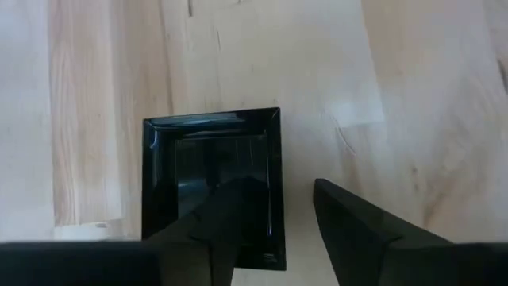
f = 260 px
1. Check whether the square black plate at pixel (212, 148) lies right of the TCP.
No.
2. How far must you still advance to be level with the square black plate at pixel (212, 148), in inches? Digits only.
0.3
